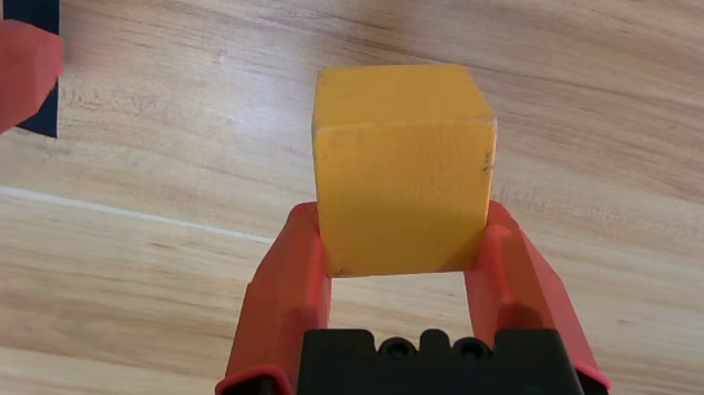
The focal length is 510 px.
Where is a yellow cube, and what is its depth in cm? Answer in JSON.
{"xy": [404, 134], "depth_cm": 11.1}
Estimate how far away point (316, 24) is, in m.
0.197
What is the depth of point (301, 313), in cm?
10.2
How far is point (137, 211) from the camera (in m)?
0.226
